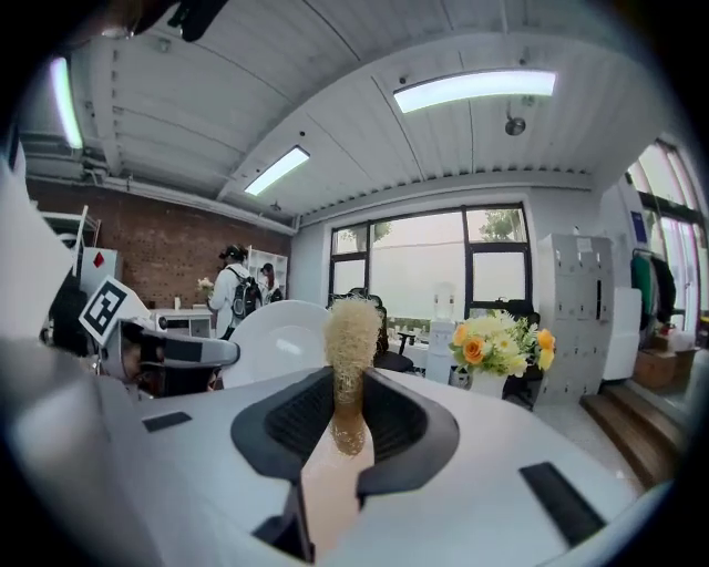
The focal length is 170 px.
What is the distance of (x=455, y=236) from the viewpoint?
2.297 metres

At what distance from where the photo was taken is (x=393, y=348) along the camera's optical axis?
7.728 ft

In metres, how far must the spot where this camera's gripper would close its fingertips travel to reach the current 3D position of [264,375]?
0.116

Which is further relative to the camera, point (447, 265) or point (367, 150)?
point (447, 265)

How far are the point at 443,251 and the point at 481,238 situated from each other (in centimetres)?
60.7

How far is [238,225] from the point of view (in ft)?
9.597

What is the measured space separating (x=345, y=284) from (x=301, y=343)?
3.256 m

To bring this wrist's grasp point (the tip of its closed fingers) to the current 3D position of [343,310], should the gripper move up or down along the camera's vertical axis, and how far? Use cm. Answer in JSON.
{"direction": "up", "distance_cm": 3.8}

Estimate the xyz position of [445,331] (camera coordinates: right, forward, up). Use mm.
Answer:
(1135, 1781, -527)

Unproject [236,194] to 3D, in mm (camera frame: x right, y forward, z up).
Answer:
(-2130, 2556, 1750)

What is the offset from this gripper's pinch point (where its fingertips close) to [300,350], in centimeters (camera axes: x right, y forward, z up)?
(-4.8, 7.2, -1.9)

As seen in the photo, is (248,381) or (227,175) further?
(227,175)

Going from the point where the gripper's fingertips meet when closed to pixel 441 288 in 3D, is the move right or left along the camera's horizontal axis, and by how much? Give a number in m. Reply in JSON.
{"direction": "right", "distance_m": 1.136}

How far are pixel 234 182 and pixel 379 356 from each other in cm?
318.2

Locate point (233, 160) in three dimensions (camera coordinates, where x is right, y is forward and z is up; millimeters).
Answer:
(-1666, 1754, 1822)

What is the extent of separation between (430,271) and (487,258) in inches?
35.26

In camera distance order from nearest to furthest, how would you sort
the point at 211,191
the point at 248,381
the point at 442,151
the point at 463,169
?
the point at 248,381
the point at 442,151
the point at 463,169
the point at 211,191

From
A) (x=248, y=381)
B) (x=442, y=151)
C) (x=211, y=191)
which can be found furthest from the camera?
(x=211, y=191)

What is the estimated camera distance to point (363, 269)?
3.196 m

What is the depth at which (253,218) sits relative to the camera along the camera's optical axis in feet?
9.694

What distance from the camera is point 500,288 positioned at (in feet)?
6.128

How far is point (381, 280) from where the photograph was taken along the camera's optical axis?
3031 mm

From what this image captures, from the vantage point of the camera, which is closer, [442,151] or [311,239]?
[442,151]

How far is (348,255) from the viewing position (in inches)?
134.12

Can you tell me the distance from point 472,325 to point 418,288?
257.6 cm

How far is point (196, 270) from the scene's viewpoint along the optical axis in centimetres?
230.7

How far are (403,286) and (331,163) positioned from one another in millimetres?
2220
